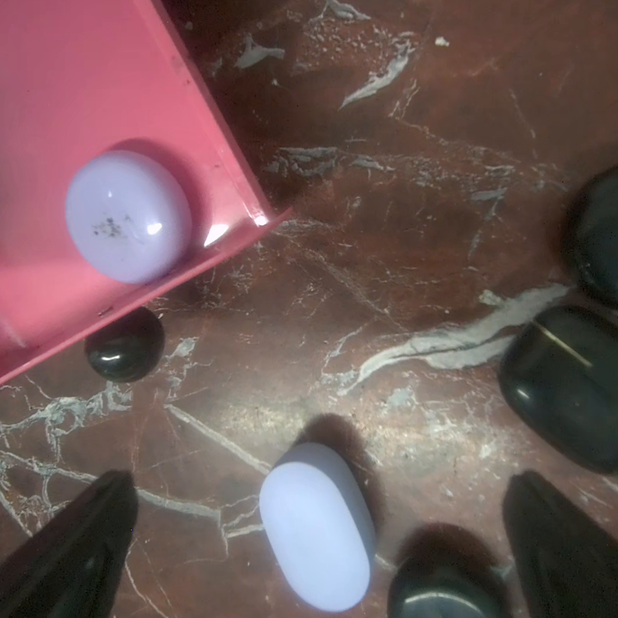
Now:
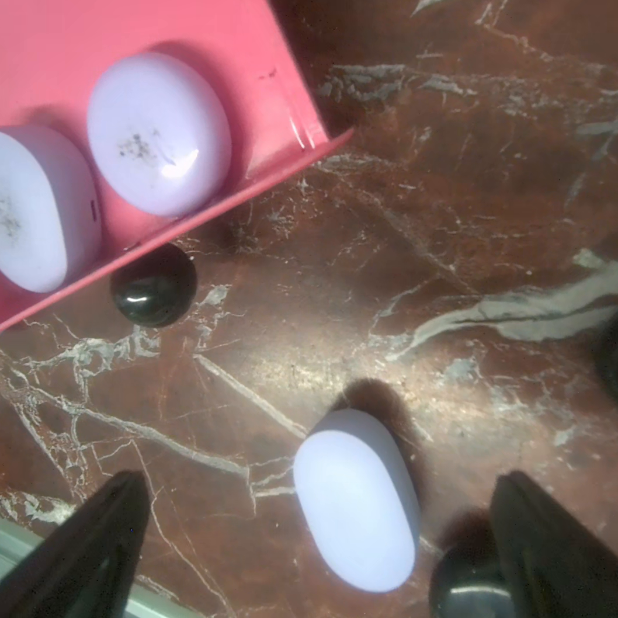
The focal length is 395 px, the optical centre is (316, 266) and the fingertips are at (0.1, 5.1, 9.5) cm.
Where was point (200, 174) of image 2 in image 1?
[165, 247]
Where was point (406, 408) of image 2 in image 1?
[358, 436]
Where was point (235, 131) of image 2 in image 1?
[194, 210]
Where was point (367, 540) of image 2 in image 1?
[328, 564]
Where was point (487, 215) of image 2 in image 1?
[410, 266]
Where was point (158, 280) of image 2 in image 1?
[129, 340]
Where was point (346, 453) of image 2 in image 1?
[306, 482]
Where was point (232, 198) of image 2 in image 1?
[194, 268]
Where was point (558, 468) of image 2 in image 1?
[486, 478]
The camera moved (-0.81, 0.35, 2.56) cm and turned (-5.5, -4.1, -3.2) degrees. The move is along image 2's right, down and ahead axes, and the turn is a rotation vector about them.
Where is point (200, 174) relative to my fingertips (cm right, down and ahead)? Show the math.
Match in image 1: (165, 247)
Lens distortion: small, but non-square pixels can throw off triangulation
Depth: about 12.7 cm
Right of the camera: about -3.7 cm
Down from the camera: about -2.7 cm
Offset = (right, down, depth) - fingertips = (-3.7, -2.7, 12.7) - (0.1, 5.1, 9.5) = (-3.8, -7.8, 3.2) cm
If I closed now, would that point be between the fingertips? no
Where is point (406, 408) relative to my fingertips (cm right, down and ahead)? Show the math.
Match in image 1: (358, 436)
Lens distortion: small
Without the rotation = (358, 436) rotated by (5.5, 4.1, 3.2) degrees = (377, 397)
Shift in x = 377 - 406 = -29 px
Pixels from centre = 377 - 316 = 61 px
Depth = (focal length * move right - pixels from centre * move ahead) / shift = (395 * (-0.81) - 61 * 2.56) / (-29) = (-319.95 - 156.16) / (-29) = -476.11 / (-29) = 16.4 cm
Right of the camera: about 3.8 cm
Down from the camera: about 5.5 cm
Offset = (right, down, depth) - fingertips = (3.8, 5.5, 16.4) - (0.1, 5.1, 9.5) = (3.7, 0.4, 6.9) cm
If I closed now, would that point be between the fingertips? no
